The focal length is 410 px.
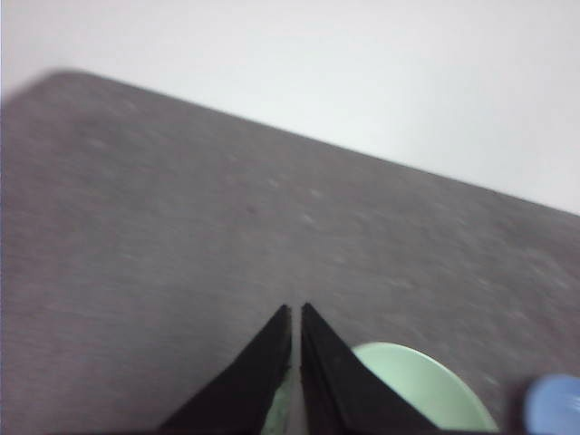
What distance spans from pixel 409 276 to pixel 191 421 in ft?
1.585

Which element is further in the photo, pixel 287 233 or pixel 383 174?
pixel 383 174

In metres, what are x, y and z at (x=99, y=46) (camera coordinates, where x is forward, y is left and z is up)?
(0.646, 0.308, 0.268)

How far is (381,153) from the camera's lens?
31.07 inches

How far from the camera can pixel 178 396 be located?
30.7 centimetres

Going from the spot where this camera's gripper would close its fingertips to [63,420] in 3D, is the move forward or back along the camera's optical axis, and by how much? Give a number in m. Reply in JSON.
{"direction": "forward", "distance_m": 0.146}

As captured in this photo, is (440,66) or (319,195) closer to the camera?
(319,195)

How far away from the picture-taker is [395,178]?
0.747m

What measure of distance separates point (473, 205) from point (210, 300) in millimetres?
568

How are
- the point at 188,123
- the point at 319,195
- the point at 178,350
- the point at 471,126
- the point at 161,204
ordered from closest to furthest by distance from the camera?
1. the point at 178,350
2. the point at 161,204
3. the point at 319,195
4. the point at 188,123
5. the point at 471,126

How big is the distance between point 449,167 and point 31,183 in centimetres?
69.9

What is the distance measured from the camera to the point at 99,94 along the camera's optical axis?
0.628 metres

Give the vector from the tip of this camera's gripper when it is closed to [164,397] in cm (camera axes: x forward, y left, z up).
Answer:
(18.0, 9.8, -10.2)

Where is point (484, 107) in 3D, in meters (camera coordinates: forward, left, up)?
(0.741, -0.336, 0.199)

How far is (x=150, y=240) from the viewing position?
1.385 feet

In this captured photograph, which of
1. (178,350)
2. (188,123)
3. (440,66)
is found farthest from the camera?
(440,66)

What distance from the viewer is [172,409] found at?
0.980ft

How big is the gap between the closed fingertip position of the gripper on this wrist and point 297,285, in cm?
32.3

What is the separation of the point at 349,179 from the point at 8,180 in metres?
0.462

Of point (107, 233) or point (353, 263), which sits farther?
point (353, 263)

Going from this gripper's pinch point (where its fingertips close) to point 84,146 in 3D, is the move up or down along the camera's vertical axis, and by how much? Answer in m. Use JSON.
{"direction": "up", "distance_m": 0.118}

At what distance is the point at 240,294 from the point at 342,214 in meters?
0.233

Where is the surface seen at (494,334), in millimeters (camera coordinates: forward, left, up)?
(488, -233, -138)

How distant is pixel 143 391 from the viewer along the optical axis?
0.301 meters

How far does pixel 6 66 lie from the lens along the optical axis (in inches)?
25.57

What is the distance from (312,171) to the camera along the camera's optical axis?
66.2cm

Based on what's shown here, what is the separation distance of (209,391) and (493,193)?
880mm
